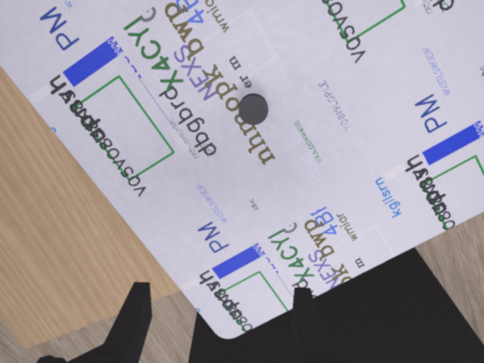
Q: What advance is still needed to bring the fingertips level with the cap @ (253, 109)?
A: 25.9 centimeters.
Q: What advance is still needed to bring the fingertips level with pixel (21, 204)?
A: 26.6 centimeters.
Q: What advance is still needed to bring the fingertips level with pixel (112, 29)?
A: 27.5 centimeters.
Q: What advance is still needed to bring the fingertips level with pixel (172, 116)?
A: 27.0 centimeters.
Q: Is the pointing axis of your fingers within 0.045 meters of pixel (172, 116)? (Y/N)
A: N.
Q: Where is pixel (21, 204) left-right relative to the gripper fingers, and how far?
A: Left 22.2 centimeters.
